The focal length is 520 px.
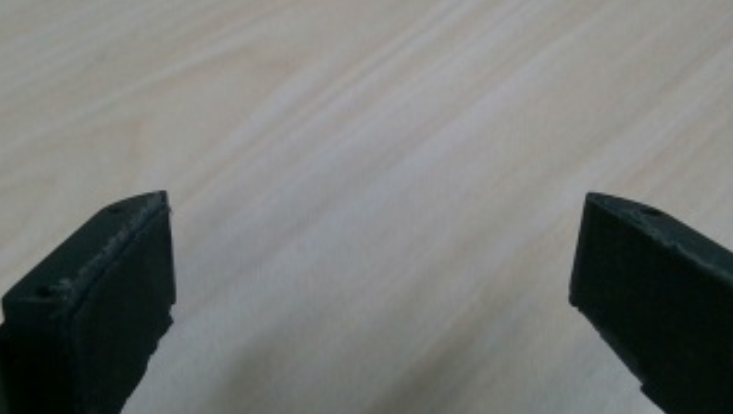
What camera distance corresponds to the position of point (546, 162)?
0.525 ft

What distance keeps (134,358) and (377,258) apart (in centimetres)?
7.5

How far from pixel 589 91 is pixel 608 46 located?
2.4 cm

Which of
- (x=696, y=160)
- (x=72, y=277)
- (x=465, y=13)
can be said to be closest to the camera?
(x=72, y=277)

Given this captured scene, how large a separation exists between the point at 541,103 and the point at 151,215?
5.16 inches

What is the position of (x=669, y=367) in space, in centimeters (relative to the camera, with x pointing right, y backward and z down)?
(4.5, -8.1, 2.4)

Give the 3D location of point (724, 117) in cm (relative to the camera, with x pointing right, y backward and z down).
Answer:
(11.5, -17.3, -2.9)

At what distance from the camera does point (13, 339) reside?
0.201 ft

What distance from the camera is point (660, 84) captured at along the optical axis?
0.178 metres

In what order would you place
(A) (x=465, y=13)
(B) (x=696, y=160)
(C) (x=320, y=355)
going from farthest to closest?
(A) (x=465, y=13)
(B) (x=696, y=160)
(C) (x=320, y=355)

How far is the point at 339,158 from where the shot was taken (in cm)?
15.6

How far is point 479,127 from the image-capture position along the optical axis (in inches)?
6.49

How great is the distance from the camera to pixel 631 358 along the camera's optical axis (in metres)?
0.089

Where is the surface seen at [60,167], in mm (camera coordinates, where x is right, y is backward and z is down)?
(-93, -149, -12)

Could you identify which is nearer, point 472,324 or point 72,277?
point 72,277

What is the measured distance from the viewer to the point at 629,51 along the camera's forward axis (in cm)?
18.5

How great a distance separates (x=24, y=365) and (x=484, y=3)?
0.602 feet

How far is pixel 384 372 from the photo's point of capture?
128 mm

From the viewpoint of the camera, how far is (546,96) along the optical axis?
0.172 meters

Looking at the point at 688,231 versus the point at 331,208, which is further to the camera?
the point at 331,208

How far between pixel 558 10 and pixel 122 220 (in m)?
0.173

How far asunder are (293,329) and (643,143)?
0.396ft
